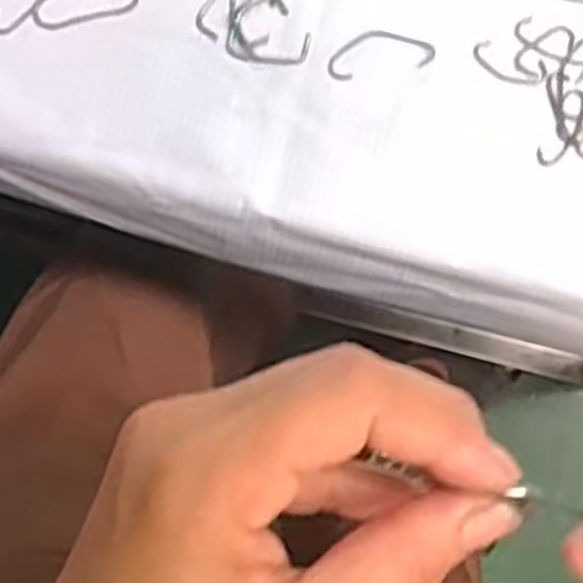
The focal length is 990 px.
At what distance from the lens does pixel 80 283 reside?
0.567 metres

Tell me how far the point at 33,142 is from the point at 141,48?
0.061 m

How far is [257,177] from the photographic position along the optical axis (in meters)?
0.411

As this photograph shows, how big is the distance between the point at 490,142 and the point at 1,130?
208 millimetres

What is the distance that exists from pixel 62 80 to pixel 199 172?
72mm

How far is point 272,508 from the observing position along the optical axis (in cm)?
20.4

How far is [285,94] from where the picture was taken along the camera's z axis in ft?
1.361

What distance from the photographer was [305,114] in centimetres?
41.5

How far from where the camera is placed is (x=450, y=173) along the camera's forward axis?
1.356ft

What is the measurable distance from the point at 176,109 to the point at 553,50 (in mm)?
164

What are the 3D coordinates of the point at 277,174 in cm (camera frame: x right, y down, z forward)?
(-0.6, -4.9, 41.2)

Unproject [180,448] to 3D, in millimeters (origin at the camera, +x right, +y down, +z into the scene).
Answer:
(-22, 31, 203)

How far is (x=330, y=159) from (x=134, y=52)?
9.6cm

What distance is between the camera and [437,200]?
1.353ft

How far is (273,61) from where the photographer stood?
416mm

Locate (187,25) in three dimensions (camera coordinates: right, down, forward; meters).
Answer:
(-0.045, -0.114, 0.415)

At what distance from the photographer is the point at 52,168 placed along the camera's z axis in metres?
0.423
